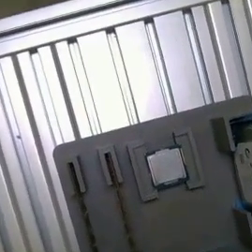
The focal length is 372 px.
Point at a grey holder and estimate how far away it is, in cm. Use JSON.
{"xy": [187, 229], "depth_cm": 37.5}
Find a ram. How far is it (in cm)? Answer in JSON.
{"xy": [126, 229], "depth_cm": 37.2}
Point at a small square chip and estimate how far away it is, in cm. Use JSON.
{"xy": [168, 166], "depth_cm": 35.8}
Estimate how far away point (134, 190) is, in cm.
36.9
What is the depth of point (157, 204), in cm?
37.2
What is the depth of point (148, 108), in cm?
37.1
